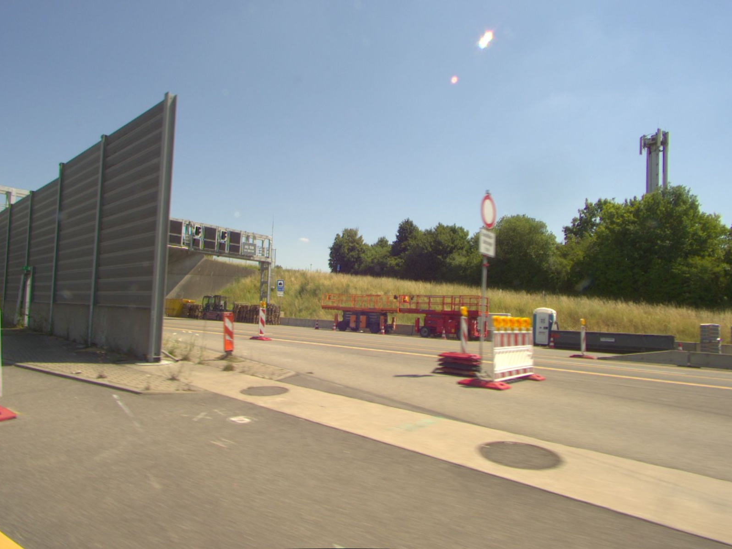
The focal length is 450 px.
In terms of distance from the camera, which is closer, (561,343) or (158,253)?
(158,253)

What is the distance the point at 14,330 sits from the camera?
567 inches

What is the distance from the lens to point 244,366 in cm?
922

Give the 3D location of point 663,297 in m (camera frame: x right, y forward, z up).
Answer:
(27.45, 43.43, -2.07)

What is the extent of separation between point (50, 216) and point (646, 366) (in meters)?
22.2

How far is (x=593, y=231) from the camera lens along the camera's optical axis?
58441mm

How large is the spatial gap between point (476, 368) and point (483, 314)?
72.2ft

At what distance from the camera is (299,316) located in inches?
1716

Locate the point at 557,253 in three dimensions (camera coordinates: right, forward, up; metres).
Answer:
(22.93, 55.60, 2.44)

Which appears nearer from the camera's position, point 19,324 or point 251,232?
point 19,324

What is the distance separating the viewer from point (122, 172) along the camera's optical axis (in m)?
11.6

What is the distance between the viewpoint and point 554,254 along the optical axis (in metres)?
56.0

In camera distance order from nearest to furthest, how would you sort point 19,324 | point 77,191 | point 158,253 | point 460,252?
1. point 158,253
2. point 77,191
3. point 19,324
4. point 460,252

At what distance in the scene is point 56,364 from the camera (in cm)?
834

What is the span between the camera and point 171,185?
32.3 feet

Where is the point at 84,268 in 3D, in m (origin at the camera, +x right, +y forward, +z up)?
(-8.53, 13.08, 0.18)

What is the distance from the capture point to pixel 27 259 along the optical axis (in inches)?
705

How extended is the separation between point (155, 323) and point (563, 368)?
10750 millimetres

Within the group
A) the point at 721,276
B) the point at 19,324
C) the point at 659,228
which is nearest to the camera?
the point at 19,324

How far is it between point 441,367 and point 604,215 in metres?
47.9

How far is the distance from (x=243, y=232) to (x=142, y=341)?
37.2 m

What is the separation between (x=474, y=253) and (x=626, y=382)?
2156 inches

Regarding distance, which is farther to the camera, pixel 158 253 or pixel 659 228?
pixel 659 228
